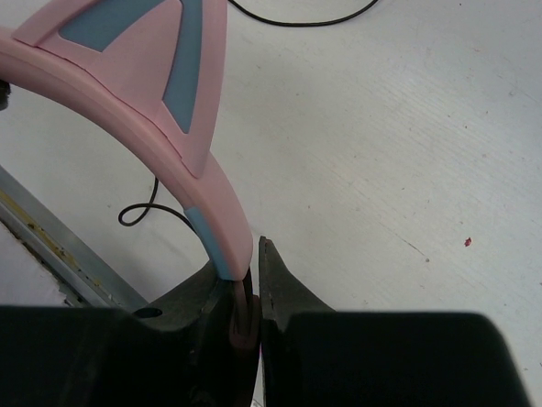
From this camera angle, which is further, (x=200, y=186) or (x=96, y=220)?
(x=96, y=220)

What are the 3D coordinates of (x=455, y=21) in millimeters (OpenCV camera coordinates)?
(135, -134, 265)

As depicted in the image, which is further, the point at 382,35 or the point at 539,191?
the point at 382,35

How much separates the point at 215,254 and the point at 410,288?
19.6 centimetres

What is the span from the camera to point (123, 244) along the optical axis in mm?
282

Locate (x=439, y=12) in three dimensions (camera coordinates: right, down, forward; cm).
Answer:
(12.5, -14.2, 26.7)

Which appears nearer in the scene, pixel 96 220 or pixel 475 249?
pixel 475 249

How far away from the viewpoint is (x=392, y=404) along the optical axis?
1.15 inches

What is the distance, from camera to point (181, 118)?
0.282ft

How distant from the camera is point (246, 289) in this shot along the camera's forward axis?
0.10m

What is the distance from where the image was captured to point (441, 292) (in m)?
0.25

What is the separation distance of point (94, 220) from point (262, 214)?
0.453 ft

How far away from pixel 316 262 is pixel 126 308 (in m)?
0.15

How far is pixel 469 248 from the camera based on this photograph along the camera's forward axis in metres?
0.25

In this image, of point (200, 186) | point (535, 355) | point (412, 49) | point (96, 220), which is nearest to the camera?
point (200, 186)

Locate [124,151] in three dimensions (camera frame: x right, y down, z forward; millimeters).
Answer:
(-120, -42, 290)

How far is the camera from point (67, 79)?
3.16 inches

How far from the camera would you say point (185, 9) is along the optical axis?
0.08 metres

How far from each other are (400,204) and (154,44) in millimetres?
214

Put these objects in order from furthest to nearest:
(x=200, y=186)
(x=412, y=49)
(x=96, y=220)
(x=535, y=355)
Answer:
(x=96, y=220)
(x=412, y=49)
(x=535, y=355)
(x=200, y=186)

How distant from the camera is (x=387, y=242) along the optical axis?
0.836 feet

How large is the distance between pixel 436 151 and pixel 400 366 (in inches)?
10.03

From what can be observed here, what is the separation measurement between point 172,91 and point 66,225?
0.842 ft
